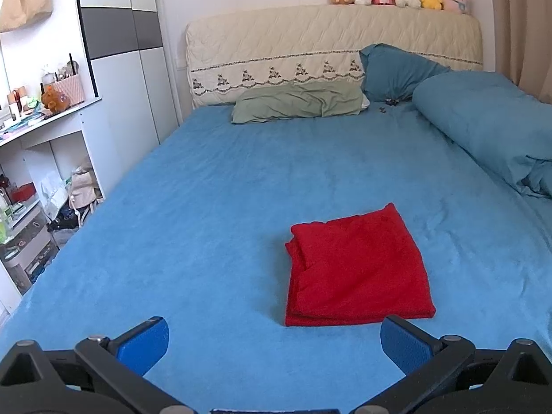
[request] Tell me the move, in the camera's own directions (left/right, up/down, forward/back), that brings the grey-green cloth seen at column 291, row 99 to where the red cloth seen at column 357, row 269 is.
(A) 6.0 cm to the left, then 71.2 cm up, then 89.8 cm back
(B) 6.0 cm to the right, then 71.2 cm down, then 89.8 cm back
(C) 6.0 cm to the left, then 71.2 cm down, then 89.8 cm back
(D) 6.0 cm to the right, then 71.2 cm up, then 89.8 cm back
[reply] (B) 6.0 cm to the right, then 71.2 cm down, then 89.8 cm back
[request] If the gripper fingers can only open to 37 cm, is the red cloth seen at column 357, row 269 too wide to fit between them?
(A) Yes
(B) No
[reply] (B) No
